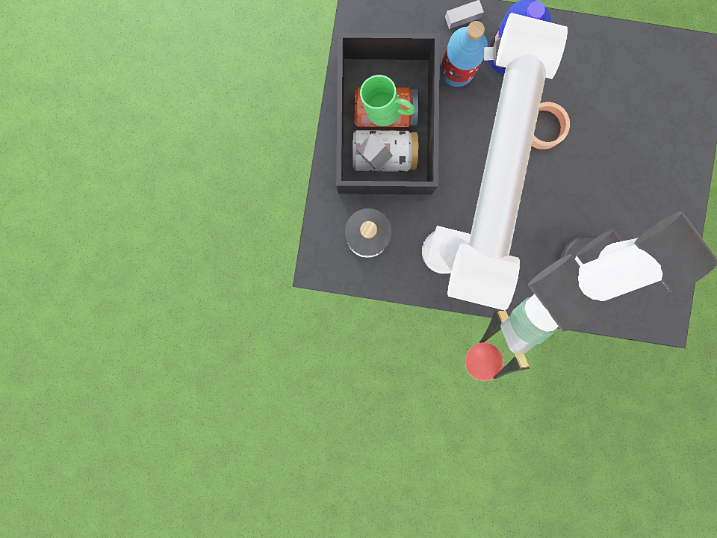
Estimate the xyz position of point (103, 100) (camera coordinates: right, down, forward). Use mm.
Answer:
(-755, -499, 2555)

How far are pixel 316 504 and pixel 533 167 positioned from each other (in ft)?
4.086

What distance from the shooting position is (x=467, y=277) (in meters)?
1.129

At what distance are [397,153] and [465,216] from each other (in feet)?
0.697

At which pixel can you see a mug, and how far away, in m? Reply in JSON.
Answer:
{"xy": [380, 96], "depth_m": 1.772}

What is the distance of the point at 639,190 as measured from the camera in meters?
1.858

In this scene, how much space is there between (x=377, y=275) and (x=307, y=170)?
0.781 m

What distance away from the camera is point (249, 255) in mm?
2550

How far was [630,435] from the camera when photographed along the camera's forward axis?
2541 millimetres

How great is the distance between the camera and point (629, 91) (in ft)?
6.103

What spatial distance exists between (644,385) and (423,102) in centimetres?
120.7

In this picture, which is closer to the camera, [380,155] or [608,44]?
[380,155]

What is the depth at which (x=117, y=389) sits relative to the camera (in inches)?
100.28

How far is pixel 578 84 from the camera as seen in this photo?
186.1cm

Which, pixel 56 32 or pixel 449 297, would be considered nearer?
pixel 449 297

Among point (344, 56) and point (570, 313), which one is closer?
point (570, 313)

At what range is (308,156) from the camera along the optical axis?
2552 millimetres

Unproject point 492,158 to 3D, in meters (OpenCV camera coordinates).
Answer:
(0.181, -0.150, 1.166)

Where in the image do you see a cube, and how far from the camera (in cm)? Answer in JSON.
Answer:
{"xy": [374, 152], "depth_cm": 171.7}
